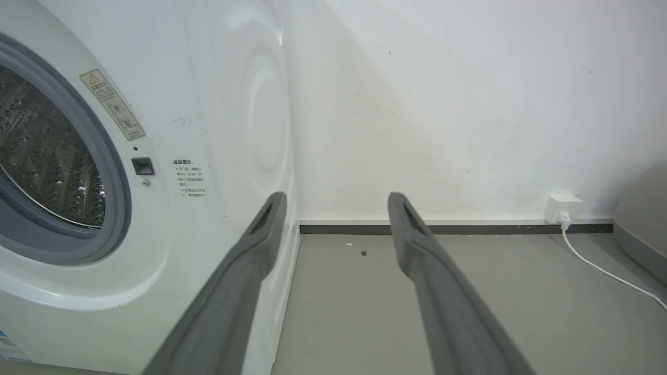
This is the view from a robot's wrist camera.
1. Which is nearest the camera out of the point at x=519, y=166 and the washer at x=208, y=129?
The washer at x=208, y=129 is closest.
